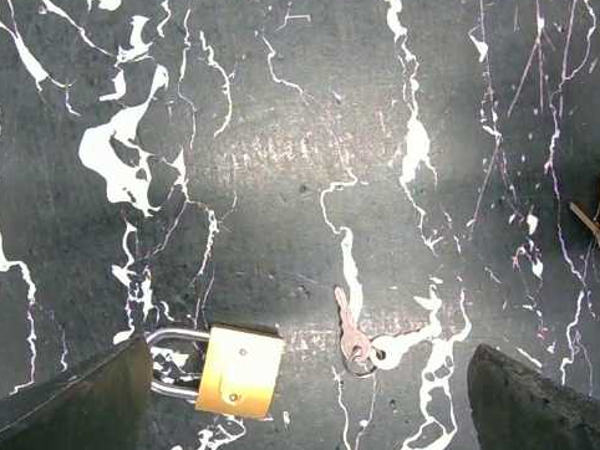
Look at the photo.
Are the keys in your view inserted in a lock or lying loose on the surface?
Lying loose on the surface
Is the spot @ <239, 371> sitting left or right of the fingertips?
left
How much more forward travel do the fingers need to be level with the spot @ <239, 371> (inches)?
1.4 in
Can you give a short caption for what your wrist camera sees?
Brass padlock and keys on a black, white-veined surface
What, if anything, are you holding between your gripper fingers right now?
Nothing
